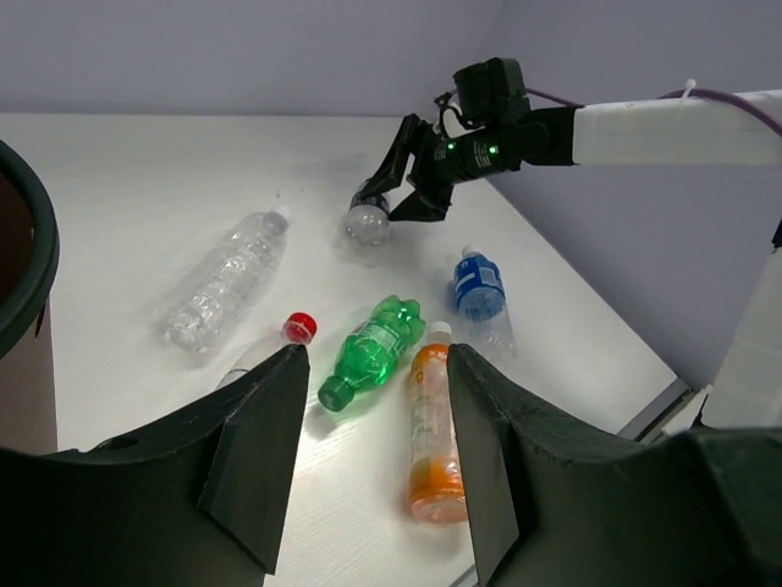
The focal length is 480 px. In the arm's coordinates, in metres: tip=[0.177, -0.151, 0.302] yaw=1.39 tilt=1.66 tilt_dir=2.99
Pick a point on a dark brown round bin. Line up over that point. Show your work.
Dark brown round bin: at (33, 284)
Spot straight below the gripper: below the image
Gap right in the image ≈ -0.121 m
Gap up in the image ≈ 0.041 m
Image right, in the arm's axes = (cos(yaw), sin(yaw)) = (cos(1.39), sin(1.39)) = (0.180, 0.984)
Image up, in the arm's axes = (-sin(yaw), cos(yaw)) = (-0.984, 0.180)
Move = gap right × image right + gap up × image up = -0.121 × (0.180, 0.984) + 0.041 × (-0.984, 0.180) = (-0.062, -0.112) m
New position = tip + move = (0.177, -0.151) + (-0.062, -0.112) = (0.115, -0.263) m
Distance to move = √((-0.062)² + (-0.112)²) = 0.128 m
Lined up already (within 0.02 m)? 0.128 ≥ 0.02, so no
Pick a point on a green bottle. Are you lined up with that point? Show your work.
Green bottle: at (373, 349)
Spot straight below the gripper: below the image
Gap right in the image ≈ 0.081 m
Gap up in the image ≈ 0.204 m
Image right, in the arm's axes = (cos(yaw), sin(yaw)) = (cos(1.39), sin(1.39)) = (0.180, 0.984)
Image up, in the arm's axes = (-sin(yaw), cos(yaw)) = (-0.984, 0.180)
Move = gap right × image right + gap up × image up = 0.081 × (0.180, 0.984) + 0.204 × (-0.984, 0.180) = (-0.186, 0.116) m
New position = tip + move = (0.177, -0.151) + (-0.186, 0.116) = (-0.009, -0.035) m
Distance to move = √((-0.186)² + 0.116²) = 0.219 m
Lined up (within 0.02 m)? 0.219 ≥ 0.02, so no
